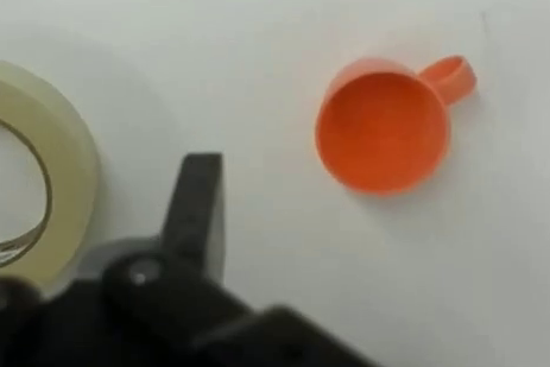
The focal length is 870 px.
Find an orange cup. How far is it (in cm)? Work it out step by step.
Pixel: (383, 132)
Opposite edges: (315, 128), (448, 124)
Size in the image = √((448 - 315)² + (128 - 124)²) = 133 px
Physical size ≈ 6.1 cm
Depth = focal length × physical size / size in the image = 870 × 6.1 / 133 = 39.9 cm
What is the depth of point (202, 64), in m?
0.414
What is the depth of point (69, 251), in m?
0.416
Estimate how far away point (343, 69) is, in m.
0.417
